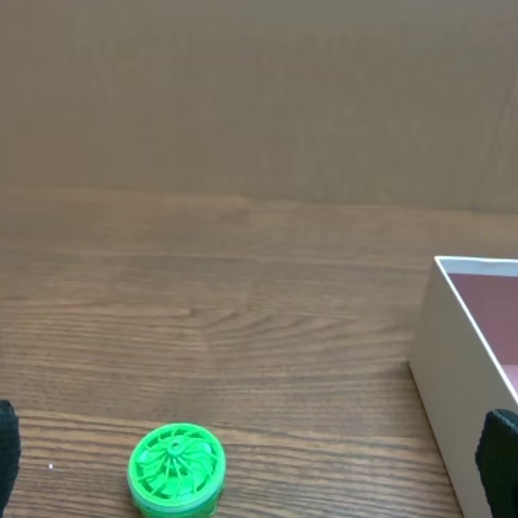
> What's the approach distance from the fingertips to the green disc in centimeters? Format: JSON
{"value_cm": 10.0}
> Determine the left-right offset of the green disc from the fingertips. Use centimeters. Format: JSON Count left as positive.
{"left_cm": 3.8}
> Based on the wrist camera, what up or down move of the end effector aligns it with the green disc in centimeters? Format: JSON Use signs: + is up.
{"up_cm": -13.1}
